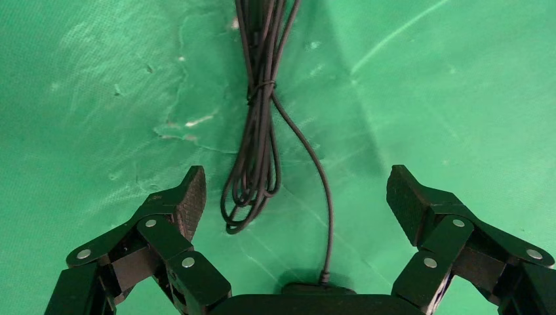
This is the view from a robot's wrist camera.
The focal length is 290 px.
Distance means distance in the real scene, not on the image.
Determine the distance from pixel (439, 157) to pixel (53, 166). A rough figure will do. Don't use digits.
eighteen centimetres

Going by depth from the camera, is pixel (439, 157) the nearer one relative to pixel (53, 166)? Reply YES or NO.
NO

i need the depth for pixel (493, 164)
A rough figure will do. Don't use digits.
fourteen centimetres

